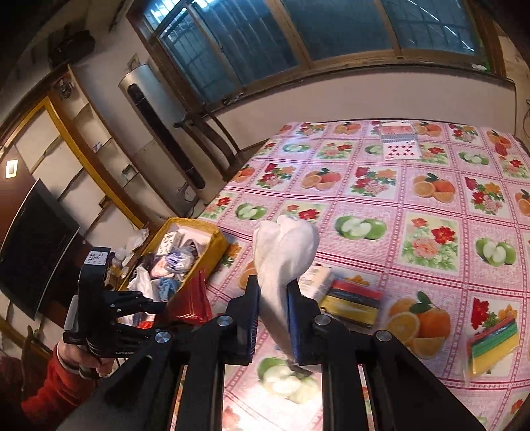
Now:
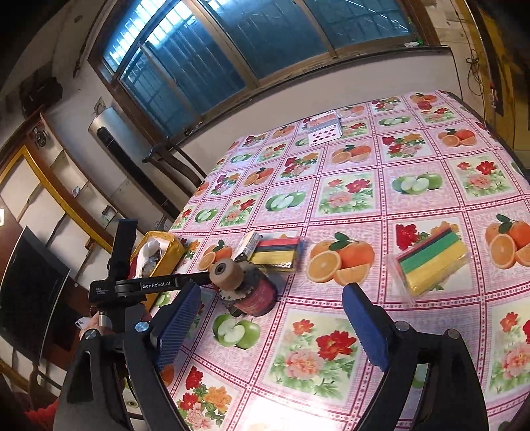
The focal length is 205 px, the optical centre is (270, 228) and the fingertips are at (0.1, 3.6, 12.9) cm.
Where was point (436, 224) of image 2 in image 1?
[503, 306]
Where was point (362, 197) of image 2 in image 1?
[447, 253]
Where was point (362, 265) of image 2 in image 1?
[438, 337]
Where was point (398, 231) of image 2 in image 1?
[475, 306]
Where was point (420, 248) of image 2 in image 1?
[490, 333]
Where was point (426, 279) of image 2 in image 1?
[485, 365]
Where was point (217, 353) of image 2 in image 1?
[261, 400]
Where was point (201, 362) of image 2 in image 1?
[239, 405]
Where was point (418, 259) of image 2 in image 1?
[486, 345]
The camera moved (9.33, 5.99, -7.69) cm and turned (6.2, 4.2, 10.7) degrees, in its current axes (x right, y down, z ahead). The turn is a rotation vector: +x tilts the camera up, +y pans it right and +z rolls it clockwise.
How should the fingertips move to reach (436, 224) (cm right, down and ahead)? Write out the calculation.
Match in image 1: (503, 306)
Lens distortion: too large to triangulate
Depth ~ 19.6 cm
Right of the camera ~ 21.0 cm
Down from the camera ~ -0.4 cm
From the fingertips = (right, down, depth) - fingertips = (21.0, -0.4, 19.6) - (0.1, 3.6, 12.9) = (20.9, -4.0, 6.7) cm
Would closing now pinch that exact spot? no
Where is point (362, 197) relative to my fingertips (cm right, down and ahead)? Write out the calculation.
Match in image 1: (447, 253)
Lens distortion: too large to triangulate
Depth ~ 29.6 cm
Right of the camera ~ 14.4 cm
Down from the camera ~ -4.8 cm
From the fingertips = (right, down, depth) - fingertips = (14.4, -4.8, 29.6) - (0.1, 3.6, 12.9) = (14.3, -8.4, 16.7) cm
Would closing now pinch that exact spot? no
